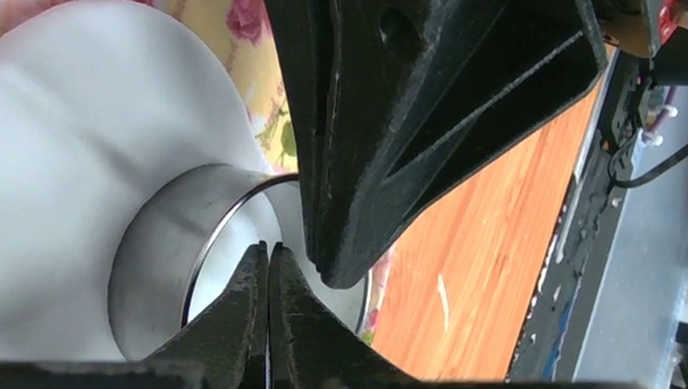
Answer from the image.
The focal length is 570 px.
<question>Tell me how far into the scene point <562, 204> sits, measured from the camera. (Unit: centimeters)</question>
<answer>42.0 cm</answer>
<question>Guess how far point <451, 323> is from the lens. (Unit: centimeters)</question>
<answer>30.9 cm</answer>
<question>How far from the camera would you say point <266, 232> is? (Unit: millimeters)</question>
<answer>180 mm</answer>
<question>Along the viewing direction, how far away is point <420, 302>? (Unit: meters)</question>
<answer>0.281 m</answer>
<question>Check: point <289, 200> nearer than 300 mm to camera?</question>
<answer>yes</answer>
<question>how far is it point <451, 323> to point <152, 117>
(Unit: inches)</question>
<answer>8.6 in</answer>
